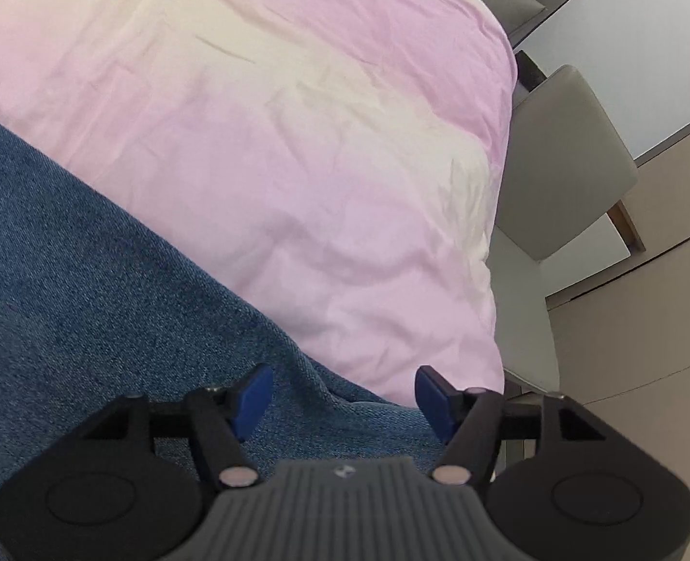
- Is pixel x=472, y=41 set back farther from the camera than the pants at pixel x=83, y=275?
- Yes
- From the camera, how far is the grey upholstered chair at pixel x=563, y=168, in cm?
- It's 75.1 centimeters away.
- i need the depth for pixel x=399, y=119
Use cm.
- Maybe 37.1 centimeters.
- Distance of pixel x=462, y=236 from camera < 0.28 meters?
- No
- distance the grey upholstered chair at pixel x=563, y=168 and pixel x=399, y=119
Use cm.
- That's roughly 62.1 centimeters.
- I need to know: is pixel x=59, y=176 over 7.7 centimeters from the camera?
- Yes
